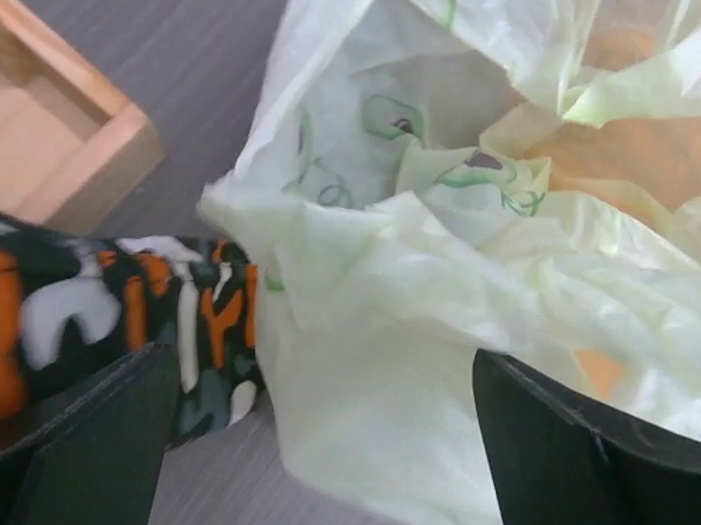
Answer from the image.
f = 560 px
At what distance from the camera does the spot at pixel [225, 147] appear?
A) 37 centimeters B) 24 centimeters
Answer:
A)
Say whether the spot at pixel [698, 484] sits closer to the lens than the spot at pixel [74, 62] does.
A) Yes B) No
Answer:
A)
Tell me which of the spot at pixel [74, 473] and the spot at pixel [528, 520] is more distant from the lens.
A) the spot at pixel [528, 520] B) the spot at pixel [74, 473]
Answer:
A)
i need the depth for the spot at pixel [197, 232]
A) 36 centimeters B) 19 centimeters
Answer:
A)
Estimate depth: the spot at pixel [51, 487].
A) 24 centimeters B) 8 centimeters C) 14 centimeters D) 43 centimeters
Answer:
B)
Between the spot at pixel [698, 484] and the spot at pixel [74, 62], how far is it?
A) 22 centimeters B) 35 centimeters
Answer:
B)
